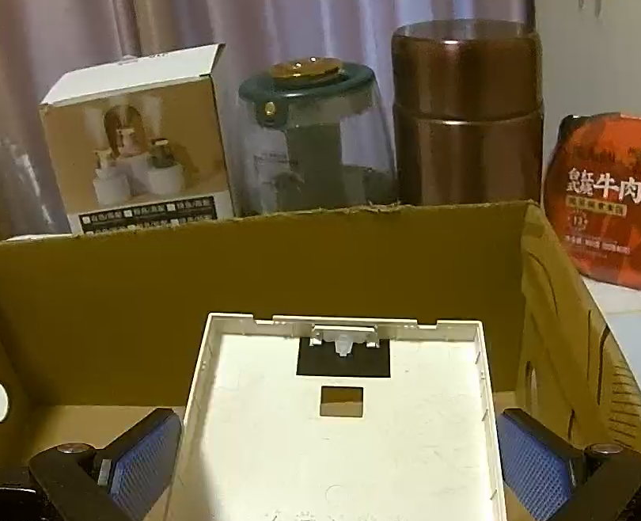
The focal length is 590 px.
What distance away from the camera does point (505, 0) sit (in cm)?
114.8

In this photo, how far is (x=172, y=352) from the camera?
13.42 inches

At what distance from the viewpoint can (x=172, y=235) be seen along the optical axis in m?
0.301

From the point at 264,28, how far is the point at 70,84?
3.141 ft

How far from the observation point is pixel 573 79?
0.910 meters

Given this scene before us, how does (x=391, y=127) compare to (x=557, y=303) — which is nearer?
(x=557, y=303)

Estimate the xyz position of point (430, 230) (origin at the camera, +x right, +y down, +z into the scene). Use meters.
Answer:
(0.055, -0.015, 0.292)

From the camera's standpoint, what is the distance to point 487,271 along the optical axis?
0.988 ft

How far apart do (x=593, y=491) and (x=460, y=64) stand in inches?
13.55

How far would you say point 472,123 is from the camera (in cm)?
38.9

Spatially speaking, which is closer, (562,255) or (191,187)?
(562,255)

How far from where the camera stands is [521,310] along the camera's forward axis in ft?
1.022

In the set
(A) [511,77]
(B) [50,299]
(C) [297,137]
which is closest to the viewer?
(B) [50,299]

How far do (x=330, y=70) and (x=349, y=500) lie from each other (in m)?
0.344

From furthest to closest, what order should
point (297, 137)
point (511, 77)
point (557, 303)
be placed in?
point (297, 137) → point (511, 77) → point (557, 303)

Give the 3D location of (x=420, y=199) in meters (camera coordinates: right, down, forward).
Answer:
(0.075, -0.046, 0.439)

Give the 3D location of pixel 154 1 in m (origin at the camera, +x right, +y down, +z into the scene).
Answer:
(-0.363, -0.564, 1.167)

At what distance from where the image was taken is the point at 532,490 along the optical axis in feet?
0.335

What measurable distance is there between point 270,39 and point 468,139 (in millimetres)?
1025

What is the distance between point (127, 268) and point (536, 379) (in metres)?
0.226

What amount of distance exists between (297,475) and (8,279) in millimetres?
266

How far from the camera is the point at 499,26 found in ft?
1.290
